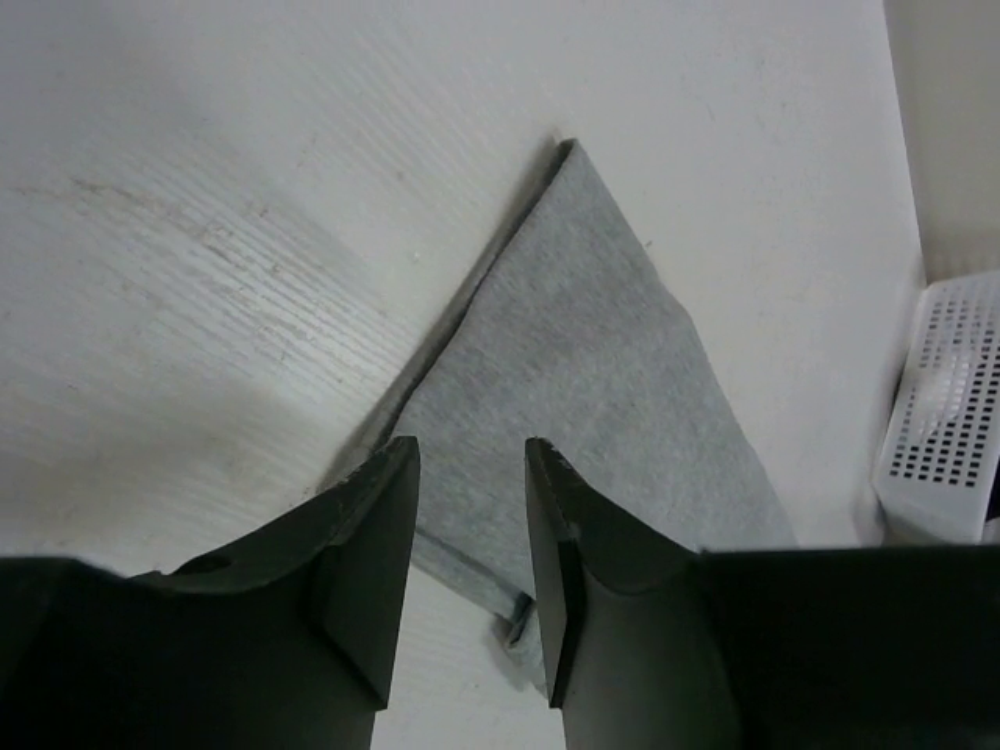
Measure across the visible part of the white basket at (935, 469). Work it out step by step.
Actual size ≈ 30.5 cm
Edge pixels: (923, 532), (976, 275)
Size in pixels = √((976 - 923)² + (532 - 275)²) = 262 px
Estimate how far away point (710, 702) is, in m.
0.04
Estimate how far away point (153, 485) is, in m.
0.15
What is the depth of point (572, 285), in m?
0.24
